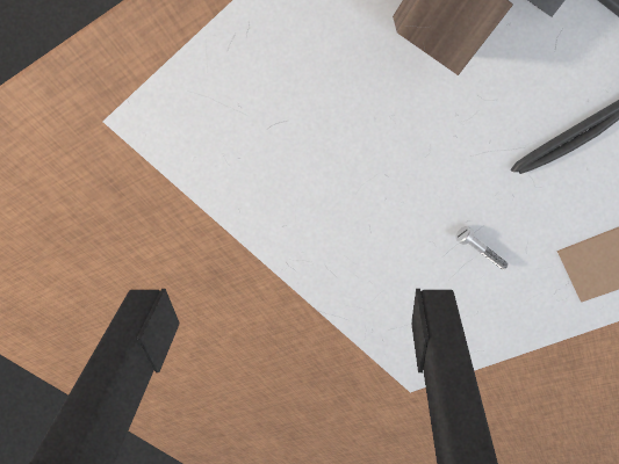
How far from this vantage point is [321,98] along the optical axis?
27.9cm

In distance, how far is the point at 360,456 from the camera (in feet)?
2.014

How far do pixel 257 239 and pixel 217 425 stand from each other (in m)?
0.349

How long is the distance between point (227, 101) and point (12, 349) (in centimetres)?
42.0

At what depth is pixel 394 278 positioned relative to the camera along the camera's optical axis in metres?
0.378

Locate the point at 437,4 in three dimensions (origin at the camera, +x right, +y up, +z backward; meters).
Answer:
(0.064, 0.114, -0.200)

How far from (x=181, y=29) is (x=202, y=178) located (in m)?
0.107

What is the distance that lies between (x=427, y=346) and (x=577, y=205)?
10.95 inches

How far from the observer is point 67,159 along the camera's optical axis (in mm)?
334

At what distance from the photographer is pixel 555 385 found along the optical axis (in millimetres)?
462

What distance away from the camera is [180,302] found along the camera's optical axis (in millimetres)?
428

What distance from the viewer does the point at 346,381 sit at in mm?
492

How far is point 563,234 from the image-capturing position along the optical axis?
12.88 inches

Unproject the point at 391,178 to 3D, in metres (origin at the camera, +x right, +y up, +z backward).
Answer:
(0.064, 0.041, -0.312)
